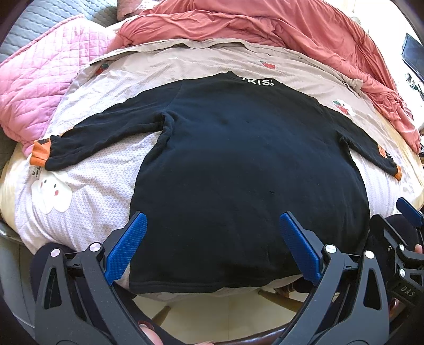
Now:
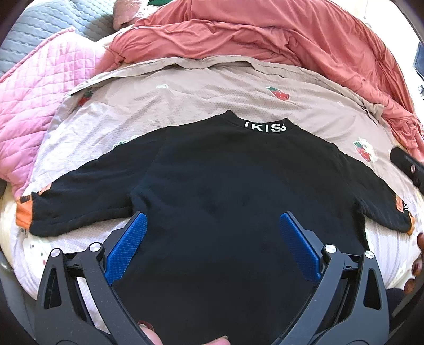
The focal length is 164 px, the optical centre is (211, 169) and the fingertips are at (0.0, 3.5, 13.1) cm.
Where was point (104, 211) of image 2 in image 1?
[134, 127]
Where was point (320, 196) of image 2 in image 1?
[306, 125]
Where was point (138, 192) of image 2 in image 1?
[165, 111]
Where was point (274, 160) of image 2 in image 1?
[266, 100]
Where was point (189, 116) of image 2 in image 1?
[198, 75]
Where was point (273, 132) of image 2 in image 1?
[264, 85]
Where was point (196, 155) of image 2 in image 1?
[207, 94]
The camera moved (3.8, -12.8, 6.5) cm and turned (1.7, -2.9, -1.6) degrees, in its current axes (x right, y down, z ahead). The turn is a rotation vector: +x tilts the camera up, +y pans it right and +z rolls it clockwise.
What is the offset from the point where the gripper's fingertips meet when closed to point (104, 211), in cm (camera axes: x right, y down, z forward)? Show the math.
In image 1: (134, 127)
Lens distortion: too large to triangulate
Depth ≈ 19.5 cm
Right of the camera ≈ -15.5 cm
Down from the camera ≈ 6.0 cm
From the fingertips = (right, down, depth) - fingertips = (-15.5, 6.0, 19.5) - (0.0, 3.5, 13.1) = (-15.5, 2.5, 6.4) cm
Between the fingers? no
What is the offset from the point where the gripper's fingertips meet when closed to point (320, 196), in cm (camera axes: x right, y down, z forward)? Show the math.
In image 1: (306, 125)
Lens distortion: too large to triangulate
Depth ≈ 23.0 cm
Right of the camera ≈ 18.4 cm
Down from the camera ≈ 4.6 cm
From the fingertips = (right, down, depth) - fingertips = (18.4, 4.6, 23.0) - (0.0, 3.5, 13.1) = (18.4, 1.1, 9.9) cm
Between the fingers? no
